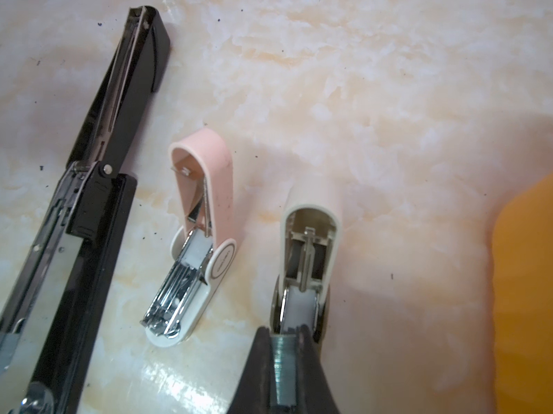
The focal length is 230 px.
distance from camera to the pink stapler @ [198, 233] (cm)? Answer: 13.1
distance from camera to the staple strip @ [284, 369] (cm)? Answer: 7.8
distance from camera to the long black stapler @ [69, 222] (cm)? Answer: 13.3
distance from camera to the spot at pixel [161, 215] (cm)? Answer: 16.1
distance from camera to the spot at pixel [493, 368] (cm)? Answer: 11.3
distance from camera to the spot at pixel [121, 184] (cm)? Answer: 16.2
